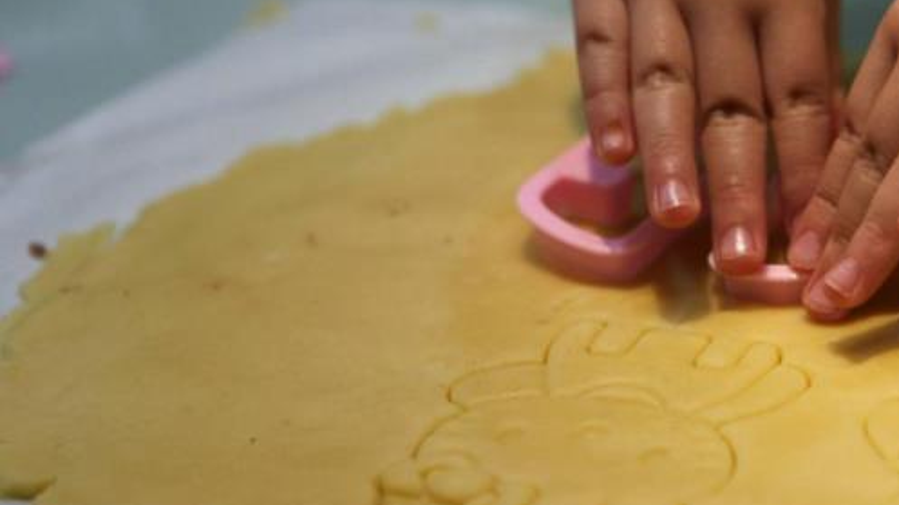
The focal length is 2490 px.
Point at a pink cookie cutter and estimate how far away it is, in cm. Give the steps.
Location: (615, 207)
Opposite edges: (521, 189), (796, 301)
Span in pixels = √((796 - 521)² + (301 - 189)²) = 297 px
Real span ≈ 7.2 cm
Distance from the camera = focal length · real span / span in pixels = 2490 · 7.2 / 297 = 60.4 cm
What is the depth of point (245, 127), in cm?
70.7
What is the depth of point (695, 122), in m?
0.60
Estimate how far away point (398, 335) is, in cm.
58.2
